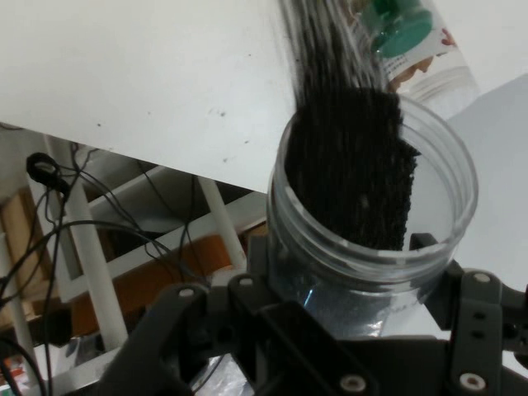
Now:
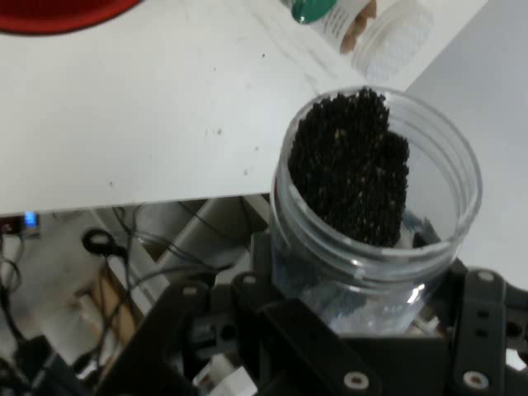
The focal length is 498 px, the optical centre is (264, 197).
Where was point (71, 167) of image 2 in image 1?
[68, 96]
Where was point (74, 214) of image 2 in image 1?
[19, 127]
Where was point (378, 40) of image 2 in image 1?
[425, 97]
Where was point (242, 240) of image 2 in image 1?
[180, 213]
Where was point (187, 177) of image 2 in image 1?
[172, 146]
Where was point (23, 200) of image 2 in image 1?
[4, 111]
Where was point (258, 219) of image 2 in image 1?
[202, 197]
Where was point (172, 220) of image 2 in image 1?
[116, 169]
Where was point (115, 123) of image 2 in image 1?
[132, 70]
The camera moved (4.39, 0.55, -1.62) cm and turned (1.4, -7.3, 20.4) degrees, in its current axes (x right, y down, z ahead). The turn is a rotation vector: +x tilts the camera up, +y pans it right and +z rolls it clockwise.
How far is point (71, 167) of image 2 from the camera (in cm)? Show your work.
Match in image 1: (68, 96)
Lens distortion: small
With the camera's turn undone = (68, 96) rotated by (-1.4, 7.3, -20.4) degrees = (118, 173)
Parallax in x = 118 - 71 = 47 px
Pixels from centre = 118 - 264 = -146 px
Depth = (focal length × move right - pixels from centre × move ahead) / parallax = (498 × 4.39 - (-146) × (-1.62)) / 47 = (2186.22 - 236.52) / 47 = 1949.7 / 47 = 41.5 cm
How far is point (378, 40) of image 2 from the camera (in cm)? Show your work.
Match in image 1: (425, 97)
Lens distortion: small
With the camera's turn undone = (425, 97) rotated by (-1.4, 7.3, -20.4) degrees = (450, 42)
Parallax in x = 450 - 378 = 72 px
Pixels from centre = 450 - 264 = 186 px
Depth = (focal length × move right - pixels from centre × move ahead) / parallax = (498 × 4.39 - 186 × (-1.62)) / 72 = (2186.22 - (-301.32)) / 72 = 2487.54 / 72 = 34.5 cm
